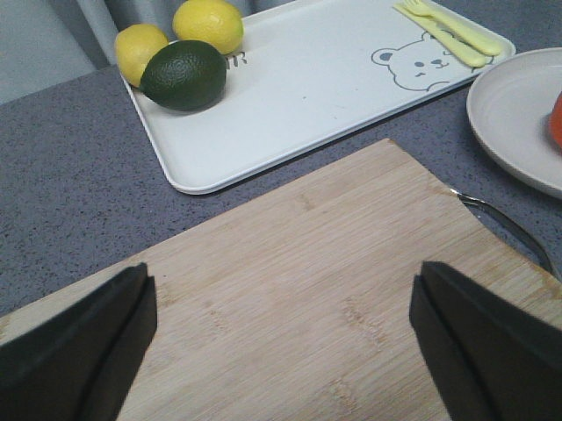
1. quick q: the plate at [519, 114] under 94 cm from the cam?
yes
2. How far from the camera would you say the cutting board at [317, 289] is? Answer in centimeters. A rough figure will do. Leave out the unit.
28
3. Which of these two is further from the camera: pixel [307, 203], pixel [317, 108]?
pixel [317, 108]
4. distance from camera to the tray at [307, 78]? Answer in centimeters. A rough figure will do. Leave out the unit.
46
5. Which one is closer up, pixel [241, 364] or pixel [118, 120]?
pixel [241, 364]
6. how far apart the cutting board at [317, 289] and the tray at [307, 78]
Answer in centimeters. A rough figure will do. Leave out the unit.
26
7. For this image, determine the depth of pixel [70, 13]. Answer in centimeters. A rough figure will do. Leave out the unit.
49
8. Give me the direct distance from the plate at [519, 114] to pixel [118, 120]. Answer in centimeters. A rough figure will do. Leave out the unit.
39
